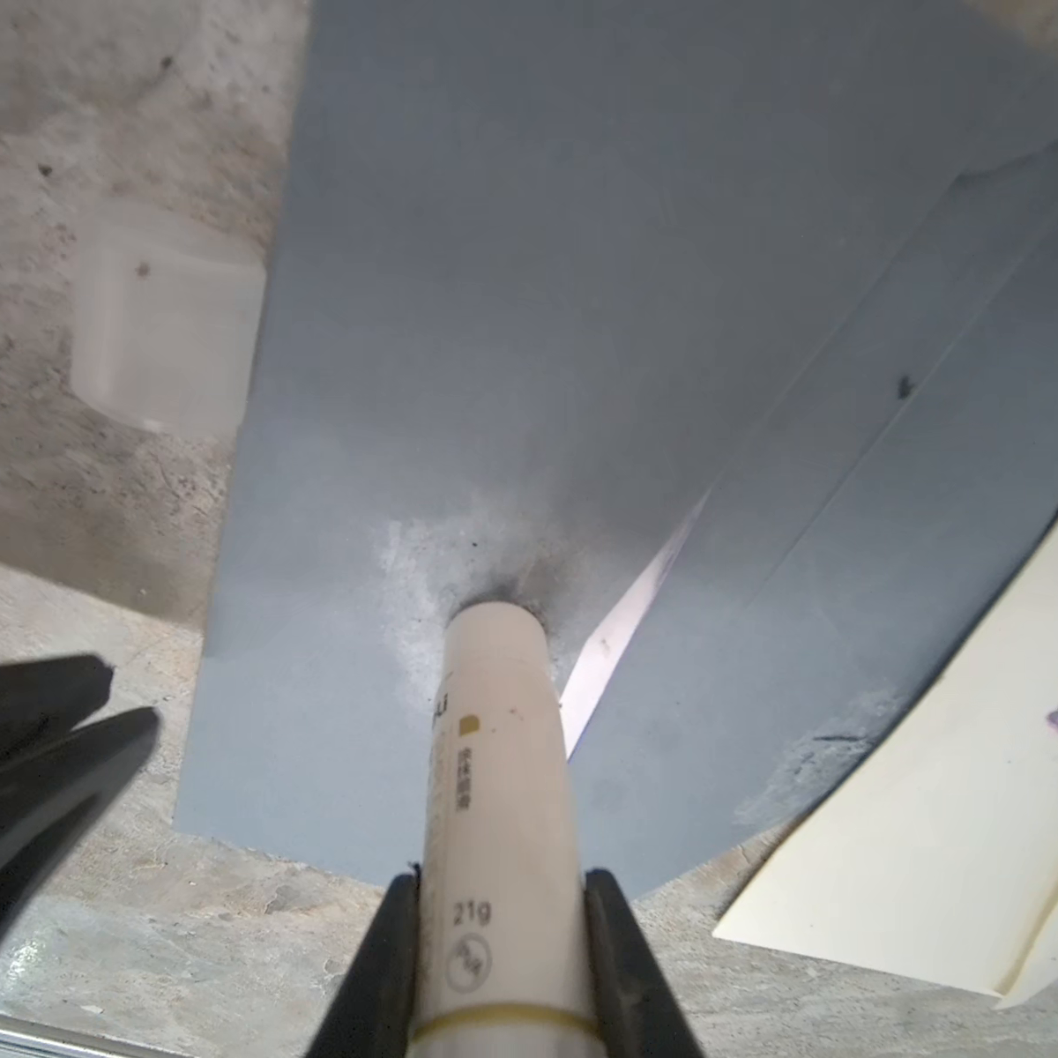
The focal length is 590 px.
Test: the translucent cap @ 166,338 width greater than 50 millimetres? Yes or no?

no

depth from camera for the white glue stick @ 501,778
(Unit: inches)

4

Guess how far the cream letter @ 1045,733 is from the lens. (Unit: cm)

14

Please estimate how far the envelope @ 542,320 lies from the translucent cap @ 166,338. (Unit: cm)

7

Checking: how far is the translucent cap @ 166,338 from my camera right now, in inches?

4

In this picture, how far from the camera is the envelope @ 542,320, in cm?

10

